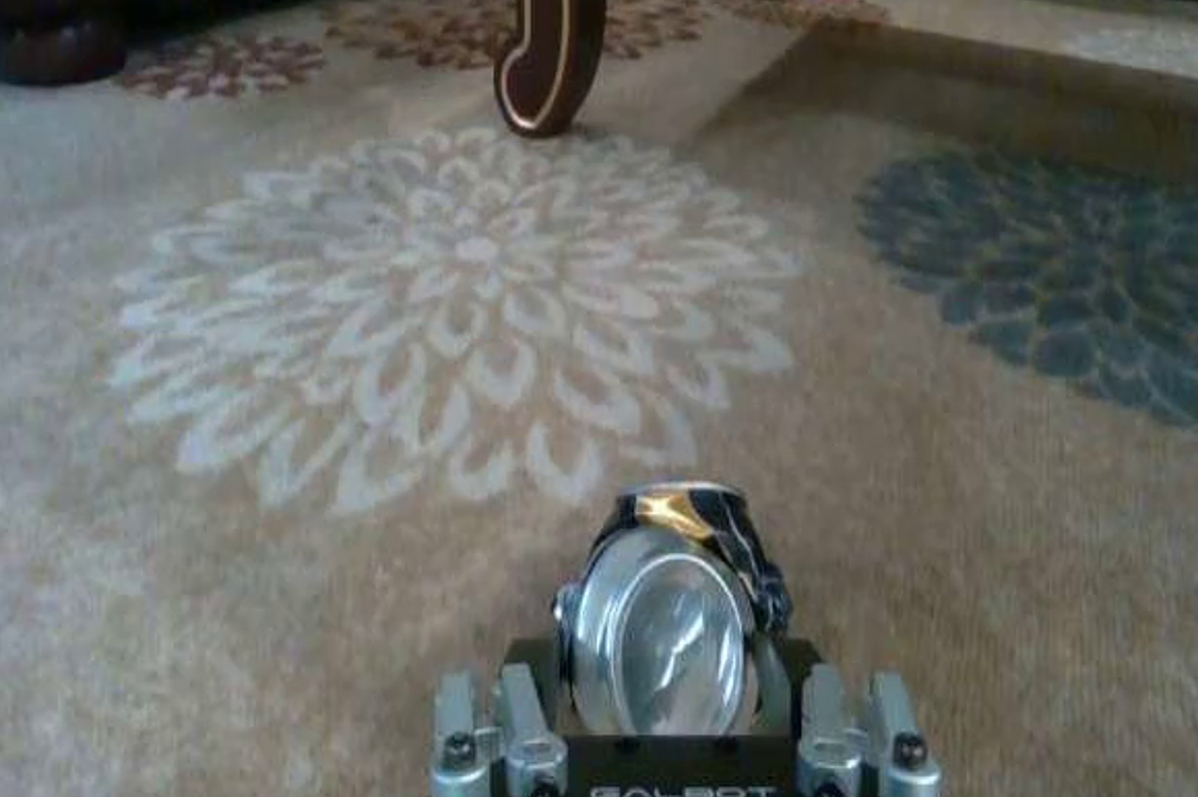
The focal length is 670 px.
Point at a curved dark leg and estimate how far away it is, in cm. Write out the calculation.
Pixel: (548, 62)
Edges: (519, 29), (601, 40)
Apparent size = √((601 - 519)² + (40 - 29)²) = 83 px
Actual size ≈ 7.5 cm
Depth = focal length × actual size / apparent size = 670 × 7.5 / 83 = 60.5 cm
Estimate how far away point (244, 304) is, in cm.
42.1
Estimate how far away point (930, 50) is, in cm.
92.7
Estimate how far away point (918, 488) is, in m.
0.325
